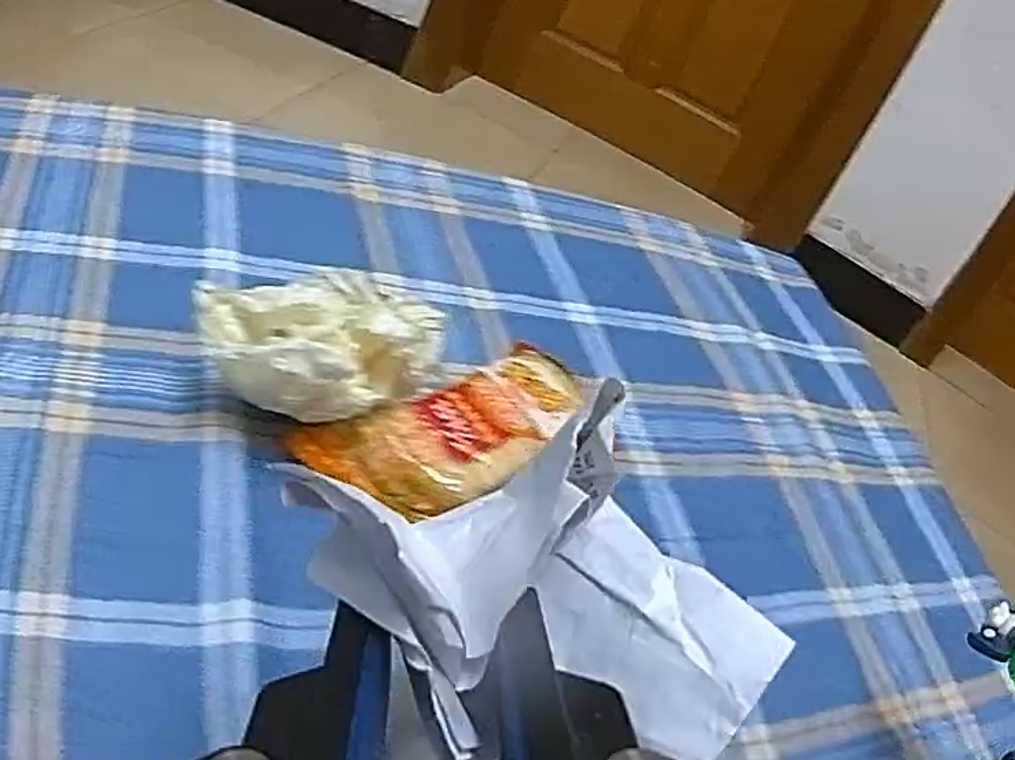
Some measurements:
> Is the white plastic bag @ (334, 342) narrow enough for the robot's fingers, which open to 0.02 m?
No.
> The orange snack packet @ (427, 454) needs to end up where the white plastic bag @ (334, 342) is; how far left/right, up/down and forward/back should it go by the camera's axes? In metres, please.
Left by 0.03 m, then up by 0.03 m, then back by 0.01 m.
